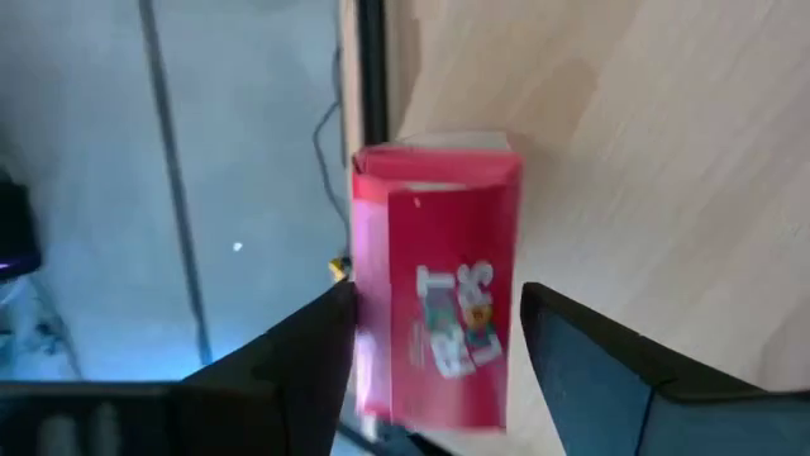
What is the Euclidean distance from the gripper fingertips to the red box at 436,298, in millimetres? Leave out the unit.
20
